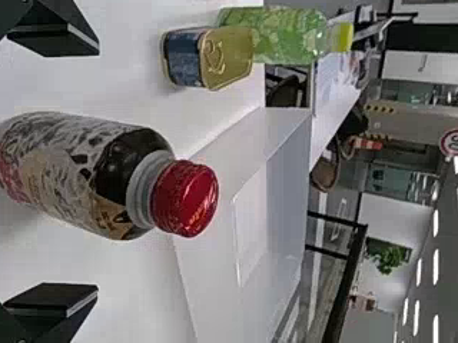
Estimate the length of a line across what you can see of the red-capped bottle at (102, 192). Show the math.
Actual size ≈ 5.9 cm
Edge pixels: (95, 232), (116, 123)
Apparent size = √((116 − 95)² + (232 − 123)²) = 111 px
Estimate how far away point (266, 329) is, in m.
0.516
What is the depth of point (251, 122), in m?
0.464
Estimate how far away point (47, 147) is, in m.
0.162
